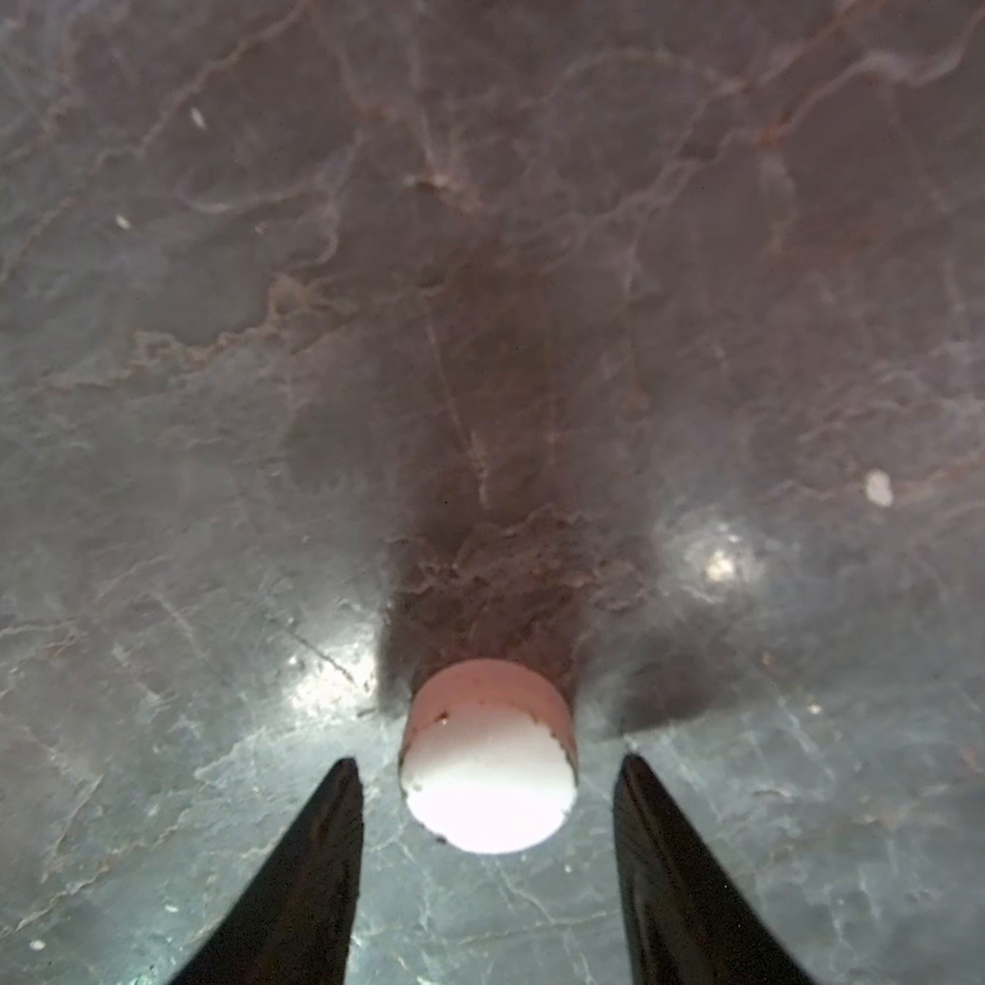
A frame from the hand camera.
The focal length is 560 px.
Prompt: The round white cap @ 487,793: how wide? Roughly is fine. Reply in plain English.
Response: Side to side, the width of the round white cap @ 487,793 is about 3 cm.

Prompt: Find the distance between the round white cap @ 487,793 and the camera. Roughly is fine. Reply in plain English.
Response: The round white cap @ 487,793 has a depth from the camera of 10 cm.

